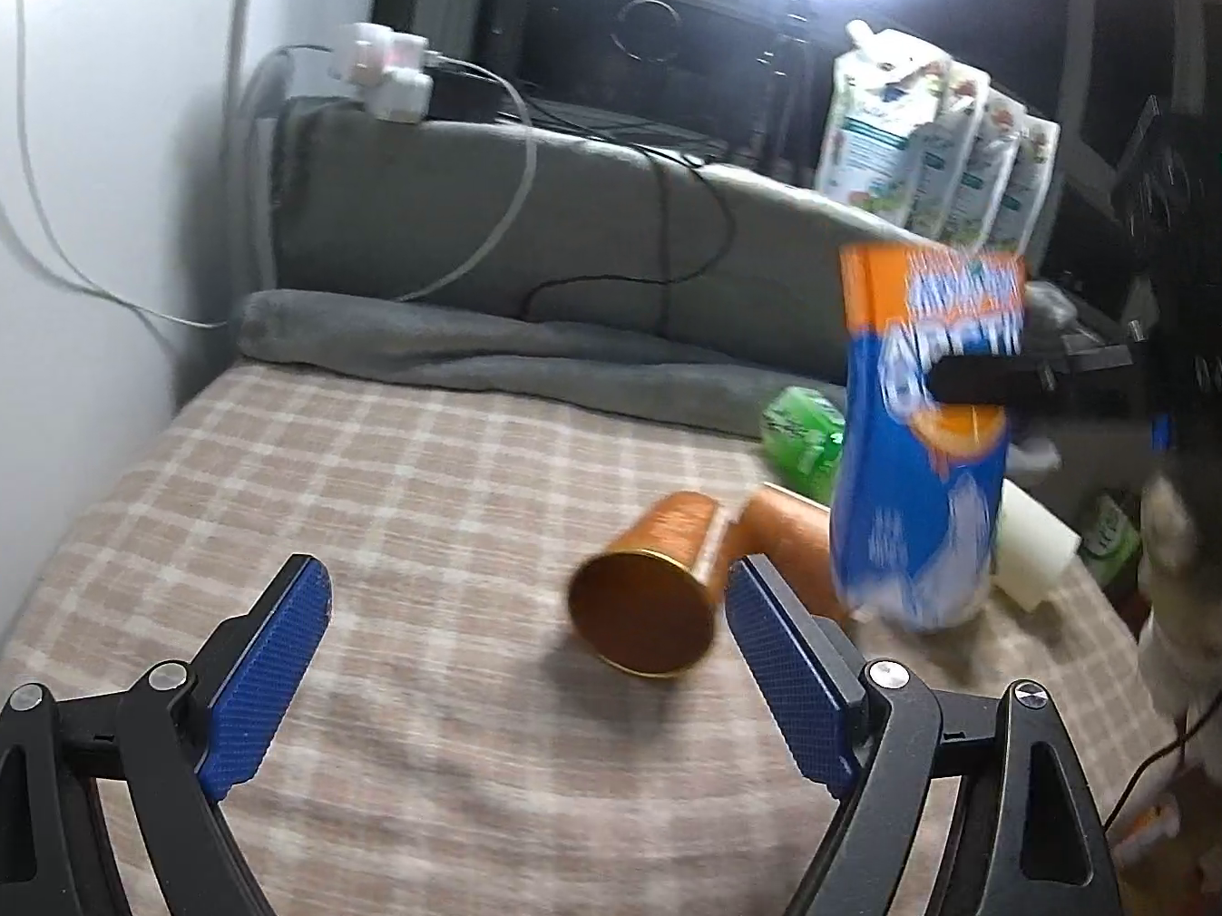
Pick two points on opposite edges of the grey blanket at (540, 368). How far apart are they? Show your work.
Real span ≈ 5.8 cm
Endpoints: (537, 395), (548, 323)
Apparent span = √((548 − 537)² + (395 − 323)²) = 73 px
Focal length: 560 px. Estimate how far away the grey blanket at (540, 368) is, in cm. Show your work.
Distance from the camera = focal length × real span ÷ apparent span = 560 × 5.8 ÷ 73 = 44.5 cm
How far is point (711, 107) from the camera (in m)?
1.048
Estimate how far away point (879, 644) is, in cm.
26.9
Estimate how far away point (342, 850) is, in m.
0.150
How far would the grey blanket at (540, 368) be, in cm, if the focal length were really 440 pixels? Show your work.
Distance from the camera = focal length × real span ÷ apparent span = 440 × 5.8 ÷ 73 = 35.0 cm
